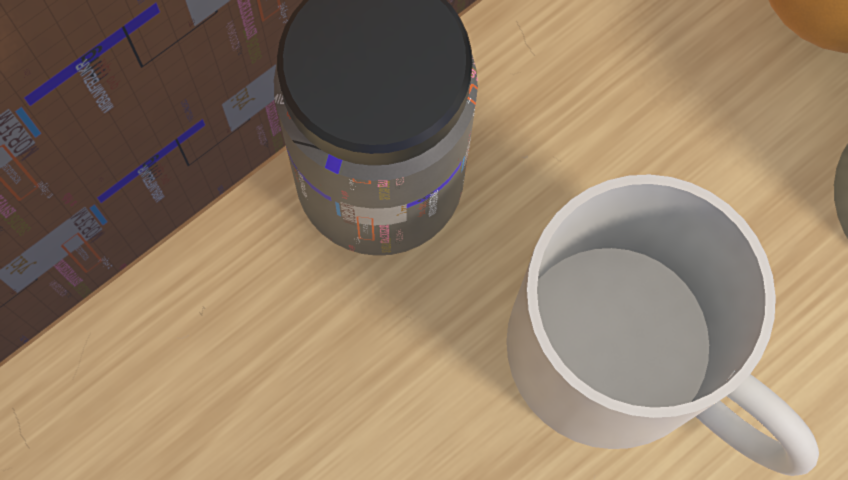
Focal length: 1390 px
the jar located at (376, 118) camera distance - 40 centimetres
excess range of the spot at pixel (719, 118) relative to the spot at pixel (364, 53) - 12 centimetres
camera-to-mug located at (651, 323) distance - 50 centimetres
